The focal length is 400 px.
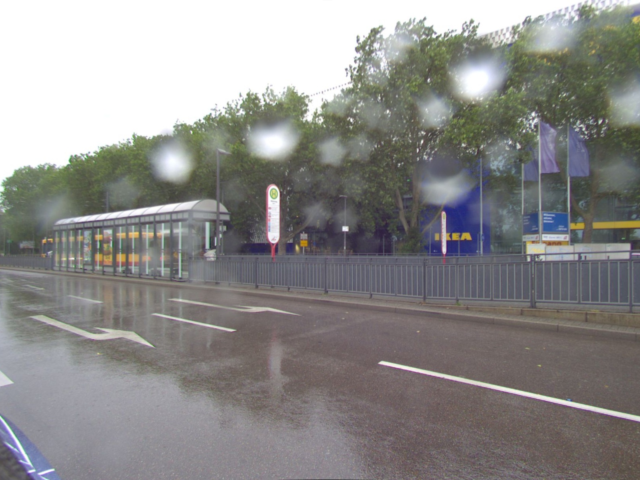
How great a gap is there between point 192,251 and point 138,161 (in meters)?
46.2

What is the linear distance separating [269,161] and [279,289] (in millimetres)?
28318

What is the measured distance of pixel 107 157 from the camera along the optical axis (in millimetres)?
58019

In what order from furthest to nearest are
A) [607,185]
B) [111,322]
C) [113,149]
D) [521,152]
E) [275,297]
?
[113,149], [607,185], [521,152], [111,322], [275,297]

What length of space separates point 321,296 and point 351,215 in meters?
36.4

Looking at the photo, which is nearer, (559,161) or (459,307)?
(459,307)

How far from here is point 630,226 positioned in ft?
145

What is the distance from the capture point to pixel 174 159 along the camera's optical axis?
151 ft

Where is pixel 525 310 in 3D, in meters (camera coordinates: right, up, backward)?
(3.66, -1.22, -7.02)

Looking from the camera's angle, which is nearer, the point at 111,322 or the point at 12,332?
the point at 12,332

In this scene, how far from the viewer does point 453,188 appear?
1246 inches

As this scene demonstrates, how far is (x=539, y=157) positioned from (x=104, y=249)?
31343 millimetres

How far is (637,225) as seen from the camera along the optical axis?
4355cm

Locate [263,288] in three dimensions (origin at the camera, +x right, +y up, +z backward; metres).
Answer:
(-1.70, -1.44, -12.19)

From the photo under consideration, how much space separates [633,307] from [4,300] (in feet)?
51.9

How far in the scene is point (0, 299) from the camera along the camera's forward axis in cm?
1243

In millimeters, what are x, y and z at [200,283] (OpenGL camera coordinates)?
(-4478, -1562, -15067)

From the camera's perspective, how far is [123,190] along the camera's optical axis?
192 feet

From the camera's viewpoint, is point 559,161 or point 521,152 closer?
point 521,152

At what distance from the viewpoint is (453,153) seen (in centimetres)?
2773

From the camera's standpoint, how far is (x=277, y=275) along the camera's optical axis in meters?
11.7

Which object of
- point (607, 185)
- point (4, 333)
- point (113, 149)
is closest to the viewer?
point (4, 333)

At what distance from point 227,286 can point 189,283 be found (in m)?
2.51
